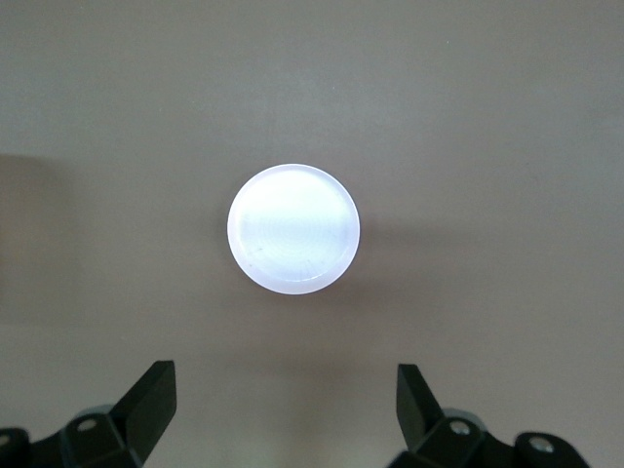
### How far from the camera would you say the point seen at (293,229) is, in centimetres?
54.6 cm

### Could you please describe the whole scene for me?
A round, bright white object sits near the middle of a plain greyish surface, with soft shadows around it. Two black gripper fingers with visible screws reach in from the bottom left and bottom right corners.

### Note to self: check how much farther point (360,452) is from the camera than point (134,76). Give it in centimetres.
9.5 cm

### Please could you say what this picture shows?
It shows a round white object on a plain greyish surface, with two black gripper fingers at the lower edge of the view.

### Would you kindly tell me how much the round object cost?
I can't tell its price from the photo.

